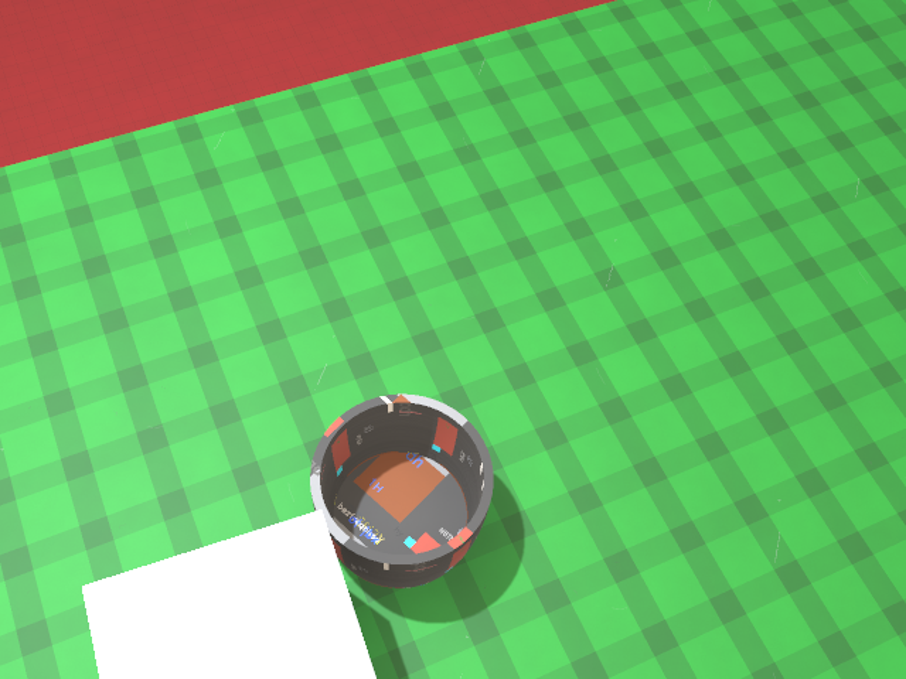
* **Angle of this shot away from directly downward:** 31 deg
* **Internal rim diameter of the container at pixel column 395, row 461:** 8.1 cm
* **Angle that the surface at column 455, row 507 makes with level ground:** 0 deg
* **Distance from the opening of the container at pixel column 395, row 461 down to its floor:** 5.2 cm
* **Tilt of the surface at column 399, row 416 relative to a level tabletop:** 88 deg
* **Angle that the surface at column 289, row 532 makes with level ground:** 0 deg
